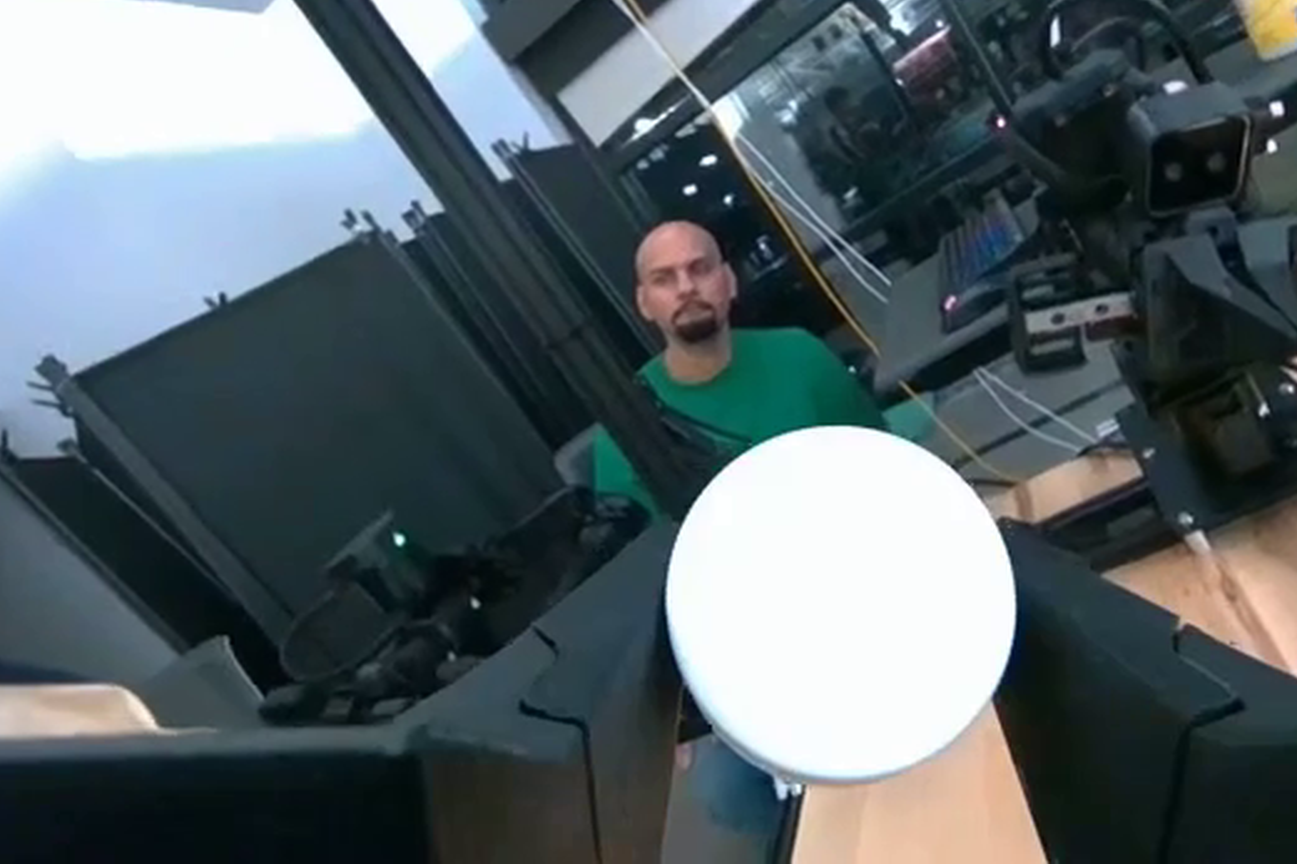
Straight-line distance, the round white cap at [842, 593] to the green shirt at [787, 389]?
Answer: 137.4 centimeters
Before the grasp: does the round white cap fit within a 1.7 centimeters grip aperture? Reply YES or NO.
Answer: NO
